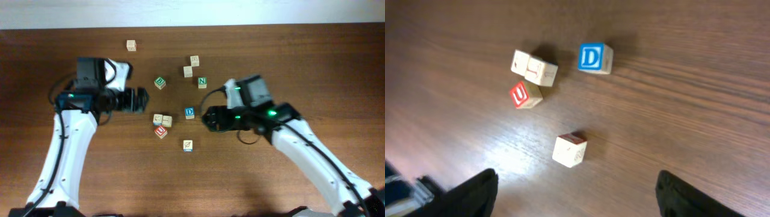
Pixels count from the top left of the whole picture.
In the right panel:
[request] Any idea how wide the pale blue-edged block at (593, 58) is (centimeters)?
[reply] Looks like 4.0 cm.
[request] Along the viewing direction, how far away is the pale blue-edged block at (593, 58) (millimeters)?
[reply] It's 219 mm away.
